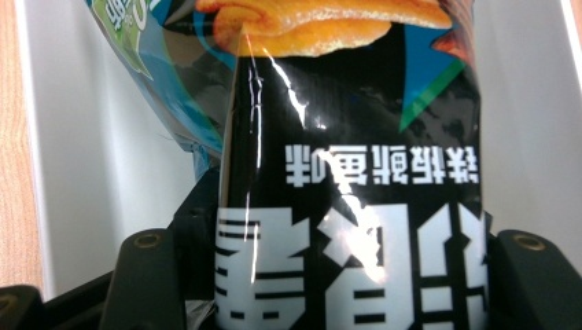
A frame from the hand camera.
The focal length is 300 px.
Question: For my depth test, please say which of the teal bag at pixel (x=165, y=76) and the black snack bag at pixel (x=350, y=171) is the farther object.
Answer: the teal bag

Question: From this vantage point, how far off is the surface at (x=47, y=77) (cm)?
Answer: about 12.3 cm

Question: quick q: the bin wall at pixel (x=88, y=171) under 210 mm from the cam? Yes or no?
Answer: yes

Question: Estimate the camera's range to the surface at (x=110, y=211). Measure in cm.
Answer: about 13.9 cm

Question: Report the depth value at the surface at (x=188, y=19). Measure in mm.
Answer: about 64 mm

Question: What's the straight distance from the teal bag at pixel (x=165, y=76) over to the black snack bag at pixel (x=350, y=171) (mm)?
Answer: about 61 mm

